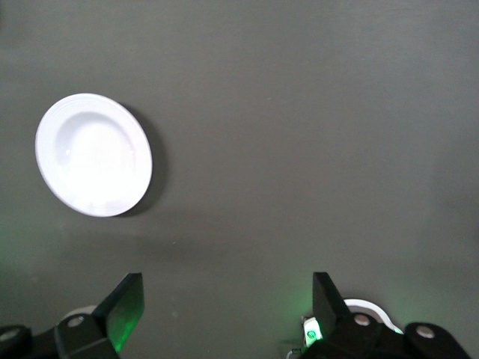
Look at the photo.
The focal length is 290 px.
<question>Can I get the width of the plate at column 92, row 146?
a: 222 mm
b: 630 mm
c: 131 mm
d: 374 mm</question>
<answer>a</answer>
<question>What distance separates the plate at column 92, row 146 from the camera?
a: 53 mm
b: 527 mm
c: 114 mm
d: 245 mm</question>
<answer>b</answer>
